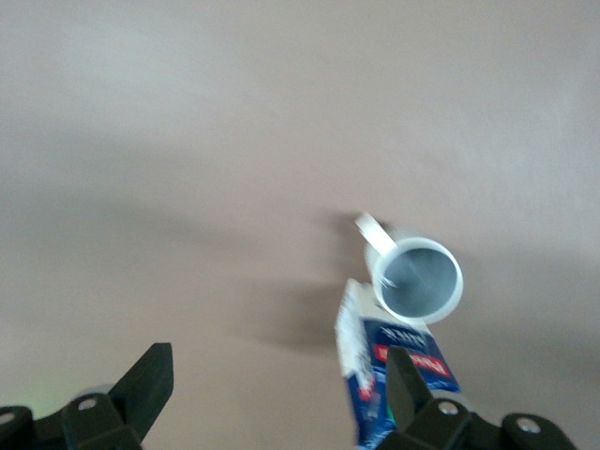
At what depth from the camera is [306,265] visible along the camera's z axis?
44.9 centimetres

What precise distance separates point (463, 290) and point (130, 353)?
1.452 feet

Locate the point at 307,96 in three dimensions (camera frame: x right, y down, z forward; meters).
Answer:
(0.006, -0.149, 0.408)

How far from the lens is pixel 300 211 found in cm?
43.5

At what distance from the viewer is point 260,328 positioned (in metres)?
0.470

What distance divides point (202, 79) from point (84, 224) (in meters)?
0.233

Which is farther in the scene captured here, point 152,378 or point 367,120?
point 367,120

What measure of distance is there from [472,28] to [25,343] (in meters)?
0.681

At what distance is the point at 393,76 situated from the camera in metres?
0.399

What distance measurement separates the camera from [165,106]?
1.371 ft

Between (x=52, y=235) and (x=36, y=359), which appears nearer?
(x=52, y=235)

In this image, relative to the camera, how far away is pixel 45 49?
411 millimetres

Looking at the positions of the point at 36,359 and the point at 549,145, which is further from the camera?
the point at 36,359

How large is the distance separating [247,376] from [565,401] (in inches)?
16.47

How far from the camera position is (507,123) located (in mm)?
403

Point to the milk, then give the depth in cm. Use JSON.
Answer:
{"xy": [376, 374], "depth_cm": 28.2}

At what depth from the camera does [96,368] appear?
1.625 feet

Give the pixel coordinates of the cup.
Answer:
[417,278]

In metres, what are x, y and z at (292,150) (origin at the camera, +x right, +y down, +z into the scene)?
(-0.012, -0.091, 0.421)
